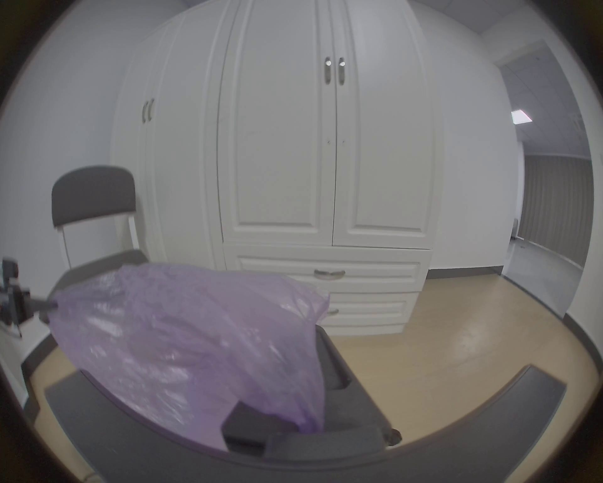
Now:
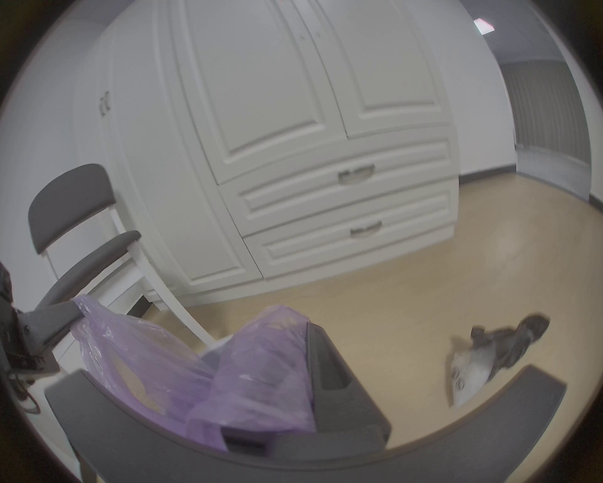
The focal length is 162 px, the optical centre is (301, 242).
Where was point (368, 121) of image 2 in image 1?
[353, 237]
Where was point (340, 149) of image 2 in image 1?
[323, 253]
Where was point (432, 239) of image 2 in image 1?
[380, 331]
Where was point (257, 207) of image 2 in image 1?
[247, 270]
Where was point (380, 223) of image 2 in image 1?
[337, 310]
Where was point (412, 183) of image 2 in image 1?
[373, 290]
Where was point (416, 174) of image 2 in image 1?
[379, 285]
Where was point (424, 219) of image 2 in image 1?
[377, 316]
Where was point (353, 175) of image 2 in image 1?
[326, 274]
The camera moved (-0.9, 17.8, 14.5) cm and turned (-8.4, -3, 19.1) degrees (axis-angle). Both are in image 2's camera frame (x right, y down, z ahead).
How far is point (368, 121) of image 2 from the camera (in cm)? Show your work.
Same point in image 1: (353, 237)
Lens distortion: too large to triangulate
Estimated depth ~ 36.5 cm
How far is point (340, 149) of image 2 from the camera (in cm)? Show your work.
Same point in image 1: (323, 253)
Lens distortion: too large to triangulate
Estimated depth ~ 40.0 cm
